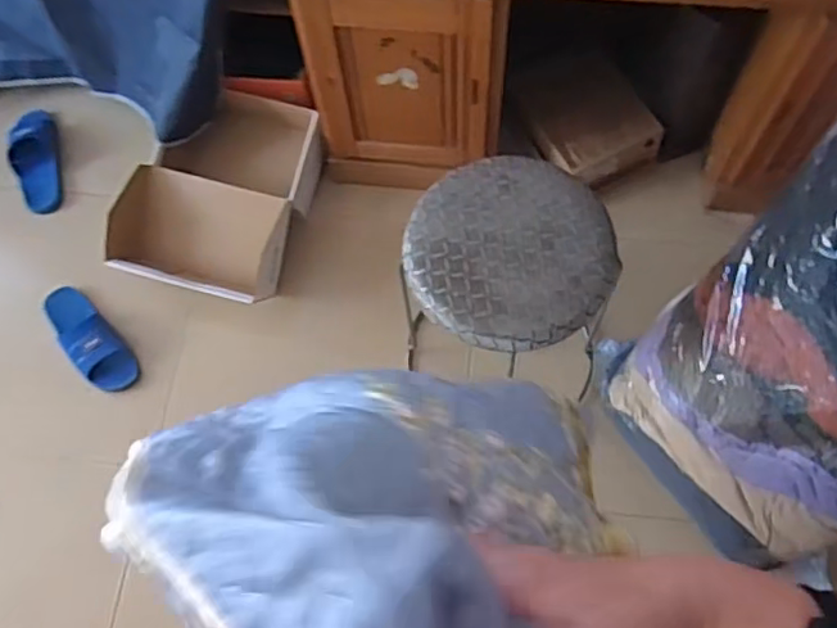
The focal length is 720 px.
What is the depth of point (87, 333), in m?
1.430
